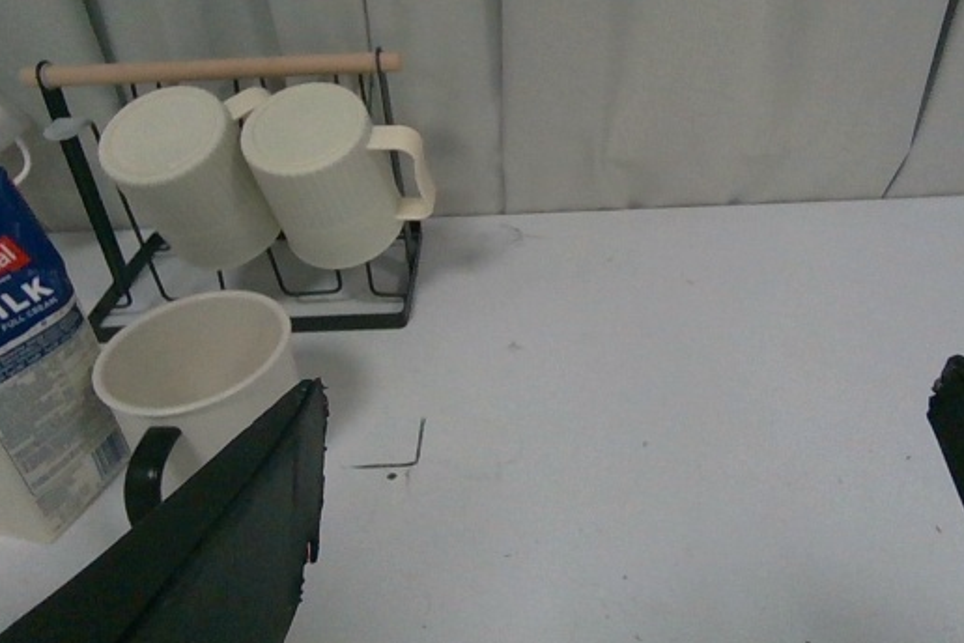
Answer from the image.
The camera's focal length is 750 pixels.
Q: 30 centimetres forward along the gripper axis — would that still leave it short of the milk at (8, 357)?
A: No
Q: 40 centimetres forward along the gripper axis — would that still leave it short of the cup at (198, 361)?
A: No
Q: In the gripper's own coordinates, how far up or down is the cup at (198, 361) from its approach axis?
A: Down 21.3 centimetres
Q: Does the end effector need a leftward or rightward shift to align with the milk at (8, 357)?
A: Left
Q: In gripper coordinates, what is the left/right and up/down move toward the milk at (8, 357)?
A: Left 25.2 centimetres, down 15.6 centimetres
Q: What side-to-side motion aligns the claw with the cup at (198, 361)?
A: Left 20.3 centimetres
